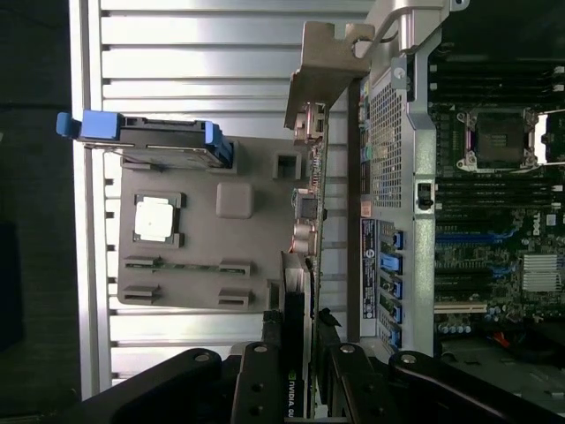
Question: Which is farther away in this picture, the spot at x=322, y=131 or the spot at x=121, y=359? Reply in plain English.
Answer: The spot at x=121, y=359 is farther.

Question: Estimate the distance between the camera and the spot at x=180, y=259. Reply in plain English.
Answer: Looks like 416 mm.

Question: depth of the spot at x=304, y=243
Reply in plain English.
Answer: I'd say 153 mm.

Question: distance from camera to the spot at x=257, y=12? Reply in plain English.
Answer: Maybe 414 mm.

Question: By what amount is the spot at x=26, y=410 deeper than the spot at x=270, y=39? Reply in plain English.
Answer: That's about 858 mm.

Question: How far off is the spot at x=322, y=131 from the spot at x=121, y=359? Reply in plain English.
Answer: They're about 417 mm apart.

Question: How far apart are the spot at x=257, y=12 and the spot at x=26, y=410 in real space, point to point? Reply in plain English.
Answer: ~1582 mm

